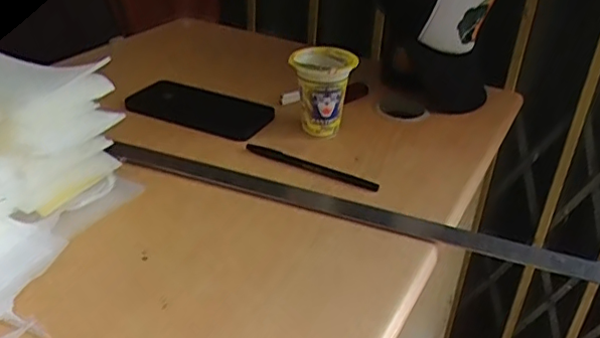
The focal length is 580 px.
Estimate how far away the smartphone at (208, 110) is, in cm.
63.7
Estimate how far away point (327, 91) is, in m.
0.556
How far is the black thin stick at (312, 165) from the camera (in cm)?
55.0
